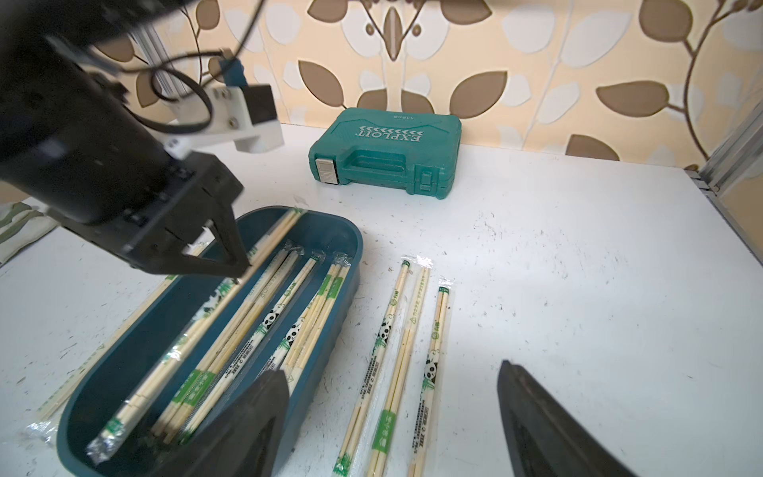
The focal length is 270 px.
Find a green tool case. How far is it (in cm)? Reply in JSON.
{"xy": [377, 148], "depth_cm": 45.5}
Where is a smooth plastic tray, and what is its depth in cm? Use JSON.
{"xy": [324, 232], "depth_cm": 33.3}
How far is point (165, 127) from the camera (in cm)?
16.6
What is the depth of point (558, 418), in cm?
7.2
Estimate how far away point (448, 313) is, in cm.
30.1
